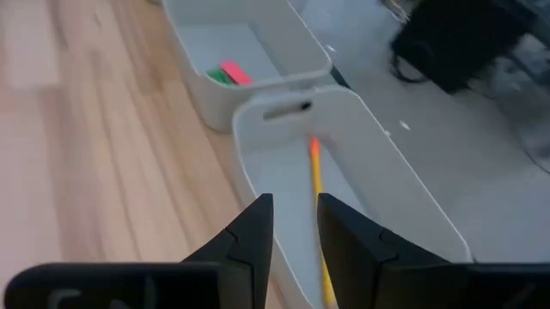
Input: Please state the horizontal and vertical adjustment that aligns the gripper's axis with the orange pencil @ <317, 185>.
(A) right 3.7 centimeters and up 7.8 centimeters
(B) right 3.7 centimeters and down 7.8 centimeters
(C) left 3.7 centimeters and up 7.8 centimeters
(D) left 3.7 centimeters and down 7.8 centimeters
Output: B
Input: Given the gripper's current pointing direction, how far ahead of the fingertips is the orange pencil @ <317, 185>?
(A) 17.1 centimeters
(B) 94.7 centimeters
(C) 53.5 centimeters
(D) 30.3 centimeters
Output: A
